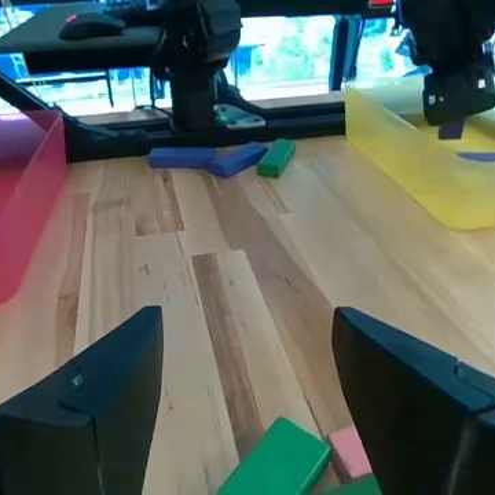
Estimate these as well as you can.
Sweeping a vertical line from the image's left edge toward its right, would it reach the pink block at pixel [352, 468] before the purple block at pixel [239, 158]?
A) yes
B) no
B

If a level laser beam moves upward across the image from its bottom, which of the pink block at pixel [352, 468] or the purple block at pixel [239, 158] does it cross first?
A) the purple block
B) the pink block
B

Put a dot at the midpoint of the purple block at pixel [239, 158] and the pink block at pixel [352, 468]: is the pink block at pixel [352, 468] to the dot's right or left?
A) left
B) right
B

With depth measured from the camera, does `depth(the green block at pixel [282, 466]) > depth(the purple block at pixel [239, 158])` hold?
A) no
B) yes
A

